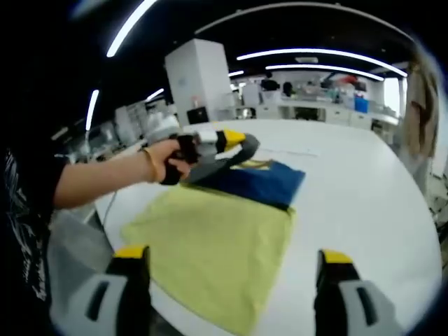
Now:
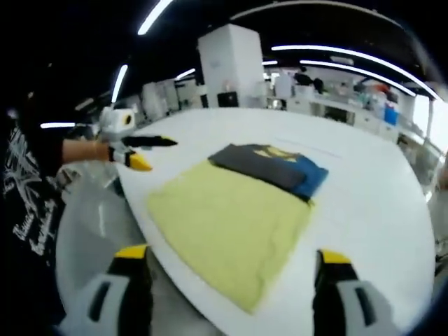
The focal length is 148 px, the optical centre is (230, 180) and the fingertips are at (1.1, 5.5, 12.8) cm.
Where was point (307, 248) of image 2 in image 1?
[294, 257]
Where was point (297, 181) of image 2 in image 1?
[272, 190]
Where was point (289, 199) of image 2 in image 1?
[267, 211]
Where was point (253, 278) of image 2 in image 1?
[240, 299]
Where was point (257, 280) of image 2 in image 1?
[245, 301]
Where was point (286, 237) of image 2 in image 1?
[269, 251]
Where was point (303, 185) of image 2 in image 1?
[280, 192]
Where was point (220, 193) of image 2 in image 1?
[194, 216]
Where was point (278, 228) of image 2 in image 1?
[260, 243]
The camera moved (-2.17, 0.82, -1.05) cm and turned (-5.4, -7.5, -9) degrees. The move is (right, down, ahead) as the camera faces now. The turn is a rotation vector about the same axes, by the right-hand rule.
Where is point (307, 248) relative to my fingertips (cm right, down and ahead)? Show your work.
Same point in image 1: (294, 257)
Lens distortion: too large to triangulate
Depth by eye ≈ 20.2 cm
Right of the camera ≈ 12.9 cm
Down from the camera ≈ 11.2 cm
Offset = (right, down, depth) - fingertips = (12.9, 11.2, 20.2) - (1.1, 5.5, 12.8) = (11.8, 5.7, 7.4) cm
Between the fingers? no
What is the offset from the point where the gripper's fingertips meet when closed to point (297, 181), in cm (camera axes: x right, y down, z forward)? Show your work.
Same point in image 1: (272, 190)
Lens distortion: small
With the camera's turn undone = (272, 190) rotated by (5.4, 7.5, 9) degrees = (292, 184)
Parallax in x = 292 - 297 = -5 px, too small to triangulate
Depth by eye ≈ 33.4 cm
Right of the camera ≈ 16.3 cm
Down from the camera ≈ 0.3 cm
Offset = (right, down, depth) - fingertips = (16.3, 0.3, 33.4) - (1.1, 5.5, 12.8) = (15.2, -5.2, 20.6) cm
Between the fingers? no
